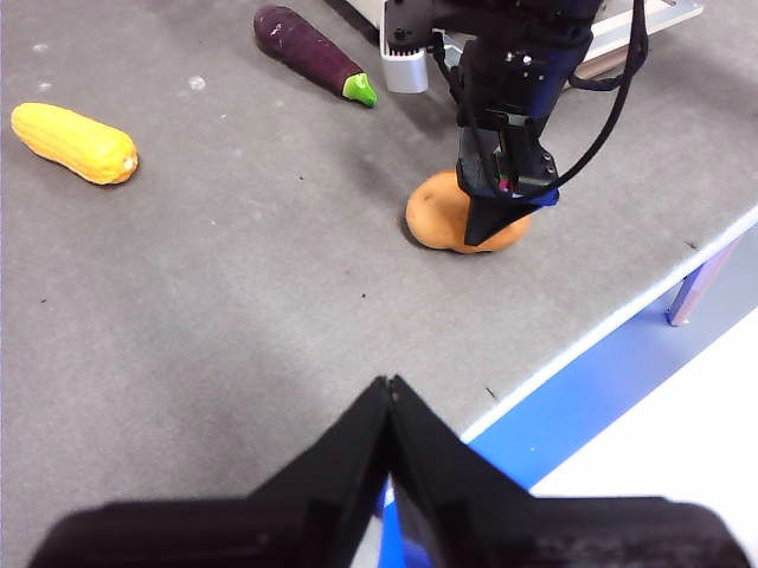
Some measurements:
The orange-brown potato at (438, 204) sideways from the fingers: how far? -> 3.7 cm to the right or so.
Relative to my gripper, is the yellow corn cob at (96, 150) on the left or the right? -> Left, that's it.
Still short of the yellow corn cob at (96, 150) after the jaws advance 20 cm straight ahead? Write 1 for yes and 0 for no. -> 1
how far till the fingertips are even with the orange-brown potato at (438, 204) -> 29.2 cm ahead.
